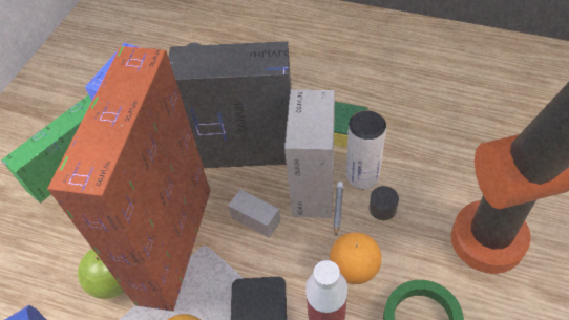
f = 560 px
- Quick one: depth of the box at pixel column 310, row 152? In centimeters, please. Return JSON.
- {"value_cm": 71.1}
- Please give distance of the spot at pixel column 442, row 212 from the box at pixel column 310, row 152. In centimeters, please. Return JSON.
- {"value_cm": 25.8}
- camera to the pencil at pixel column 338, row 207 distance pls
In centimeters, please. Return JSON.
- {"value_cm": 84.1}
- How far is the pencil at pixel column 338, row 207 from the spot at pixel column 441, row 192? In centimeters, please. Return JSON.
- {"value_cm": 16.4}
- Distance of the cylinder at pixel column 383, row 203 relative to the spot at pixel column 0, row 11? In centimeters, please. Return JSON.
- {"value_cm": 74.3}
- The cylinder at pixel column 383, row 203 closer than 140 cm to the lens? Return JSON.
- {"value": true}
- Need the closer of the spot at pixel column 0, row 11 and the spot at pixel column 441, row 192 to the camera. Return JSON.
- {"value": "spot at pixel column 441, row 192"}
